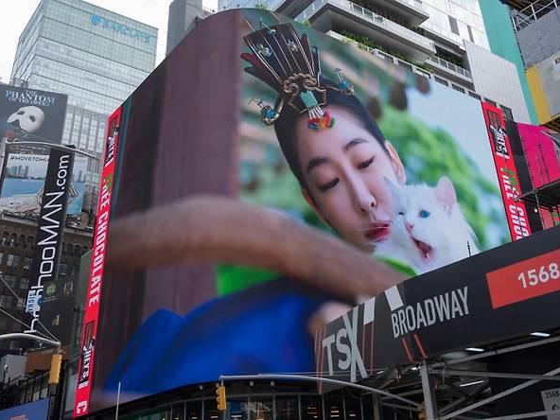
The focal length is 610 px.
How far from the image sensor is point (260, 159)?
1281 inches

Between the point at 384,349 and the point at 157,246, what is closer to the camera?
the point at 384,349

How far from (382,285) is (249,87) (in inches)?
514

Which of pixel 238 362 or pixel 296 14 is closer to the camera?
pixel 238 362

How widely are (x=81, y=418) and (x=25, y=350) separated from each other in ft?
77.3

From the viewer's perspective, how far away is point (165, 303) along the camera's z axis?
3102cm

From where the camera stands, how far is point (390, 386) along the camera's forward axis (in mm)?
20898

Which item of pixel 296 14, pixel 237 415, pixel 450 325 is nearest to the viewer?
pixel 450 325

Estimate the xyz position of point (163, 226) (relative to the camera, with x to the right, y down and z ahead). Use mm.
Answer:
(-6309, 894, 33289)

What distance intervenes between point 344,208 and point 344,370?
53.7 ft

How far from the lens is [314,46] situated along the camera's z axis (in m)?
37.6

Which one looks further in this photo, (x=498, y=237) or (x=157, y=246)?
(x=498, y=237)

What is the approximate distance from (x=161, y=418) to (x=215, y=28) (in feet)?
70.9

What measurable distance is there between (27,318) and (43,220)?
9.83 m

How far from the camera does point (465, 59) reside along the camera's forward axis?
7414 cm

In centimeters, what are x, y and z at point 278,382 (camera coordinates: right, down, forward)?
(-6, 793, 2825)

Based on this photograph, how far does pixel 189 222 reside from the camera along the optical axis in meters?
31.4

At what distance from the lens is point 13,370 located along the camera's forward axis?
1896 inches

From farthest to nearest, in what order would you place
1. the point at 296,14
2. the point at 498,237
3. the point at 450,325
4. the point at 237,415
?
the point at 296,14
the point at 498,237
the point at 237,415
the point at 450,325

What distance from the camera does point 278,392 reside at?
93.3 feet

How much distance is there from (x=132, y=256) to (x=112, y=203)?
269 inches

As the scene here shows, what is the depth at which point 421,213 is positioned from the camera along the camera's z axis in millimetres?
36848

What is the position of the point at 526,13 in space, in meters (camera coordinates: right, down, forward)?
(13.54, -10.78, 33.64)
